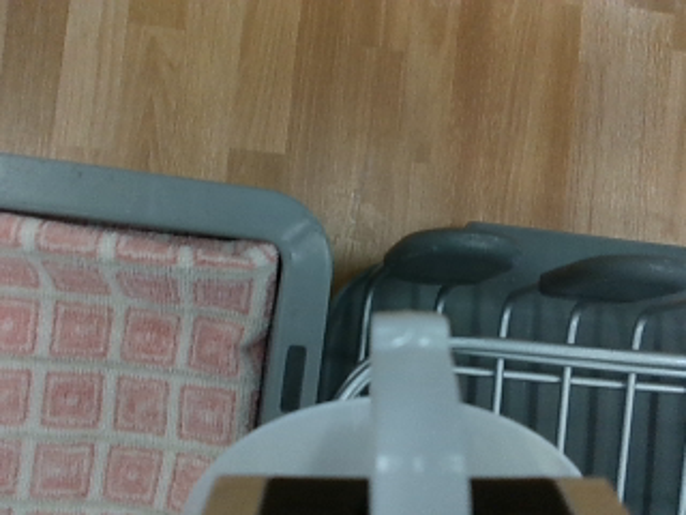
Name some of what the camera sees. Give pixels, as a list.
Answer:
- mug (406, 419)

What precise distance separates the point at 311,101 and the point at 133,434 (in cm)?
18.2

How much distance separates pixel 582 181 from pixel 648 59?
0.08m

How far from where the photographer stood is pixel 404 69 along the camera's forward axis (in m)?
0.33

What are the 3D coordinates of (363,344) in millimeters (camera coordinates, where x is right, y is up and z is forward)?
(4, -38, 282)

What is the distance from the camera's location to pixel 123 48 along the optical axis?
0.31 m

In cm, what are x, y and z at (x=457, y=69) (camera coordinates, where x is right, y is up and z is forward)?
(5.3, 9.5, 33.7)

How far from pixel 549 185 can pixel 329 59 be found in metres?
0.13

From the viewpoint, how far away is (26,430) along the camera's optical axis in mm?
211

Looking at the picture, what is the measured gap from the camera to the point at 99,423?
0.703 feet

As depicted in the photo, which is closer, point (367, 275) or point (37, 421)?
point (37, 421)

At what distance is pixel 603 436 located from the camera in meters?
0.32

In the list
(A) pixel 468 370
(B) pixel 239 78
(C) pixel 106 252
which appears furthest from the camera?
(B) pixel 239 78

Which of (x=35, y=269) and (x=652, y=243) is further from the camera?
(x=652, y=243)

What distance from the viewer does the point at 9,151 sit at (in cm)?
30.5

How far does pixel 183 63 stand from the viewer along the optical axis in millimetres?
318

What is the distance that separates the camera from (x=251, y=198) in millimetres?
203

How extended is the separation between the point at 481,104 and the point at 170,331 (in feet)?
0.67
